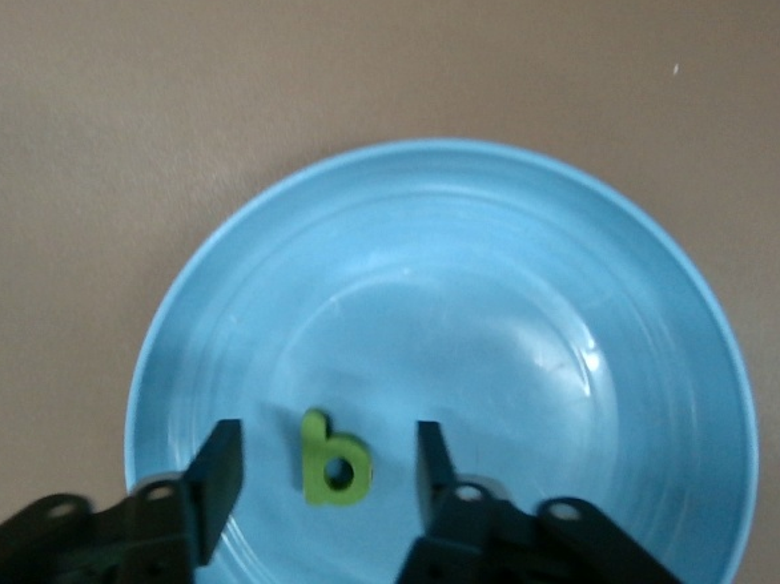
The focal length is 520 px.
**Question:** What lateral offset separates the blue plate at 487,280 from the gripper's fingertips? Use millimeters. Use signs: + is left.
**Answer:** -55

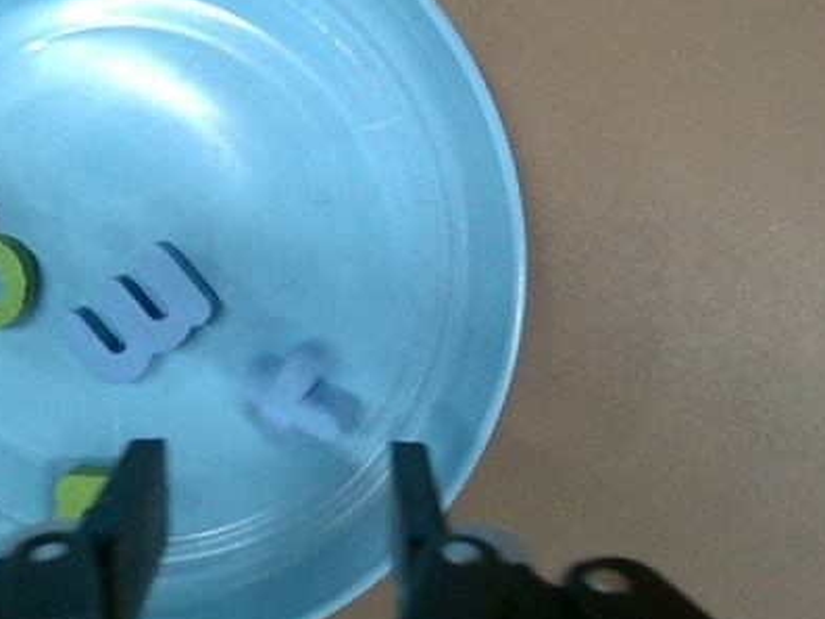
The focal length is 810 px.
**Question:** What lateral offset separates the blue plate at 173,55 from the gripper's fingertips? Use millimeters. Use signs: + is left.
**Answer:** 28

